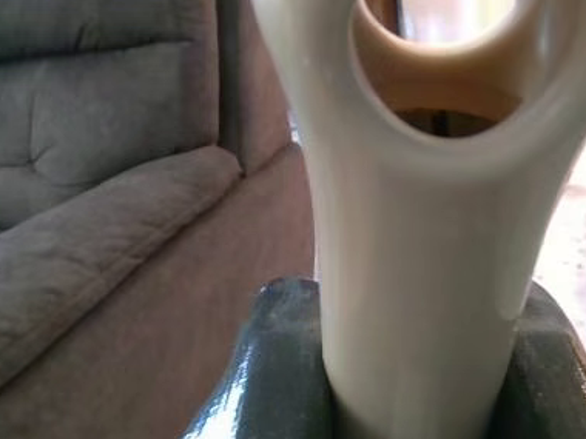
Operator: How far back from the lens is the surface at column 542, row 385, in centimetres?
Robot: Maybe 6.1 centimetres.
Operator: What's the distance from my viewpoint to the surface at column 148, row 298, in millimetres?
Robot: The surface at column 148, row 298 sits about 907 millimetres away.
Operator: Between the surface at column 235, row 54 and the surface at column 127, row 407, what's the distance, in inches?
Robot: About 24.3 inches apart.
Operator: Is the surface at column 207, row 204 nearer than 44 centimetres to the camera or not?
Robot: No.
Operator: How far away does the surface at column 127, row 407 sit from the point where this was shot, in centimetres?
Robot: Maybe 88.4 centimetres.
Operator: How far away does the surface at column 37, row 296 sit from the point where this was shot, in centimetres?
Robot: It's about 80.3 centimetres away.
